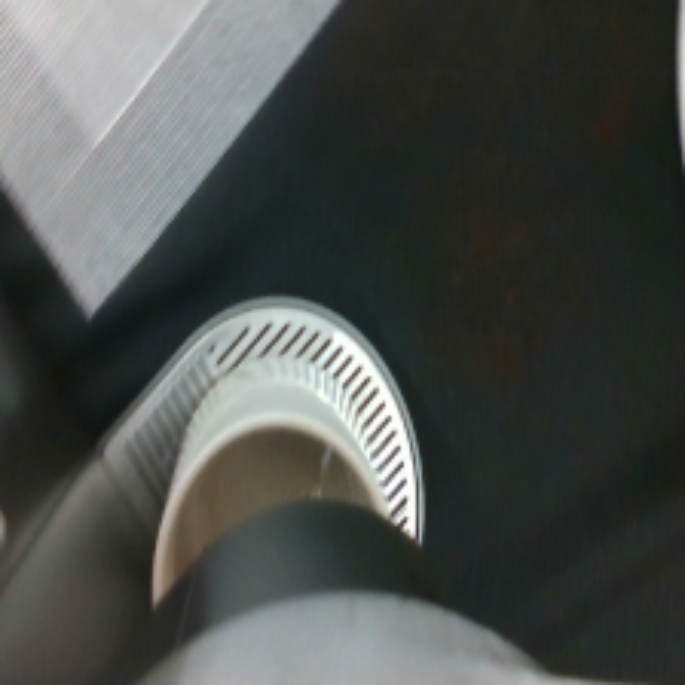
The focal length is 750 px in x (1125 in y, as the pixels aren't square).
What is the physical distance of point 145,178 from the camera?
0.382 metres

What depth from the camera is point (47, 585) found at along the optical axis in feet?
0.868

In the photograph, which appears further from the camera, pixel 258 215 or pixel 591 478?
pixel 591 478

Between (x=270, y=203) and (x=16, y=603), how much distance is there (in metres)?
0.192

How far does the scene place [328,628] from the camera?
0.149 meters

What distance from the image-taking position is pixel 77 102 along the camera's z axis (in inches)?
14.79

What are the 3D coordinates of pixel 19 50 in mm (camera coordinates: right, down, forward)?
(-163, -95, 371)

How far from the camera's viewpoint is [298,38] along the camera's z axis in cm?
38.5

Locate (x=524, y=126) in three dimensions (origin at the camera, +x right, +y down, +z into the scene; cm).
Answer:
(9.1, -7.7, 40.3)

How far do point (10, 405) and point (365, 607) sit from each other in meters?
0.212

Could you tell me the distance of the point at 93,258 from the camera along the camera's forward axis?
1.252 ft

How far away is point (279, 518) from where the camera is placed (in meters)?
0.192

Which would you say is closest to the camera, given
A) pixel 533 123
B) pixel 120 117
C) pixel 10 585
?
pixel 10 585

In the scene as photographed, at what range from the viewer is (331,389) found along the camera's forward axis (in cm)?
36.8

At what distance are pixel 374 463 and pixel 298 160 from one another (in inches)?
4.40

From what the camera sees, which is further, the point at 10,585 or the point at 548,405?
the point at 548,405

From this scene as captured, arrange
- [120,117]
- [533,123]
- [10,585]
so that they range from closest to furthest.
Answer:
[10,585], [120,117], [533,123]

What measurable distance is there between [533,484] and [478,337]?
6.4 cm

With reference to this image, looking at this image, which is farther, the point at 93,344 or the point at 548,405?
the point at 548,405

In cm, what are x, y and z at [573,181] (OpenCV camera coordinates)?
(11.9, -5.8, 40.8)

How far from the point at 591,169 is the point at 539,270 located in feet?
0.149

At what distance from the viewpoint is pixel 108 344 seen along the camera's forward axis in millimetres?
385

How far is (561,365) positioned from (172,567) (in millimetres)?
225
